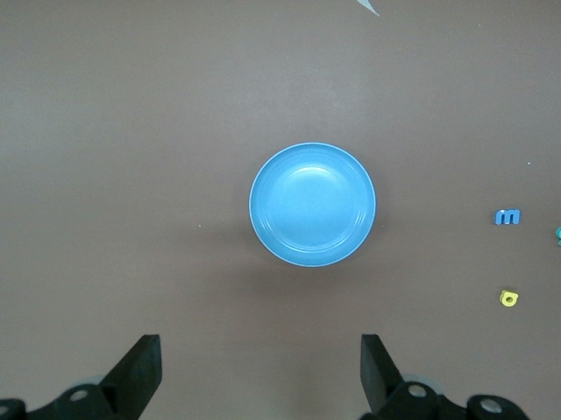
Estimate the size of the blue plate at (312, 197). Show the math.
True size ≈ 19.7 cm
Opposite edges: (249, 204), (375, 204)
Size in pixels = 375 - 249 = 126 px
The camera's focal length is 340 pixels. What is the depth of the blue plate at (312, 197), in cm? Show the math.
Depth = focal length · true size / size in pixels = 340 · 19.7 / 126 = 53.2 cm
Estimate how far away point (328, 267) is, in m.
0.571
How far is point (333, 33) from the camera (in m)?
0.509
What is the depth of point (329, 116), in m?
0.530
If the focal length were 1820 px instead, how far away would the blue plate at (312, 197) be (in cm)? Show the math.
Depth = focal length · true size / size in pixels = 1820 · 19.7 / 126 = 284.6 cm
